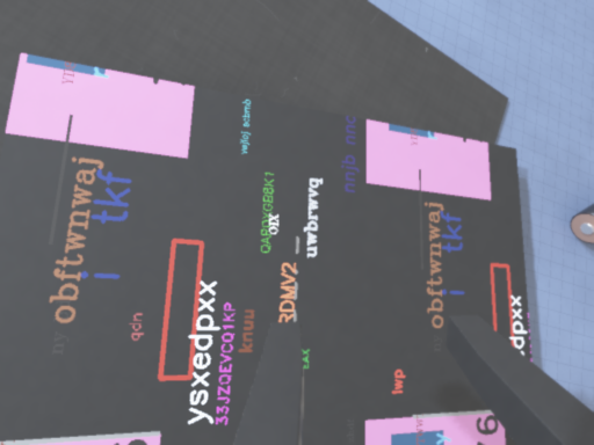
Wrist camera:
Prompt: farther from camera: the point at (471,440) or the point at (35,287)?
Response: point at (471,440)

Prompt: Where along the depth axis is the point at (383,394), counting from the camera, in inches? Digits only.
Response: 6.8

Prompt: If you stretched a string from the point at (35,287) straight to the book located at (233,245), how long would it be, in inches? Digits only.
Response: 2.9

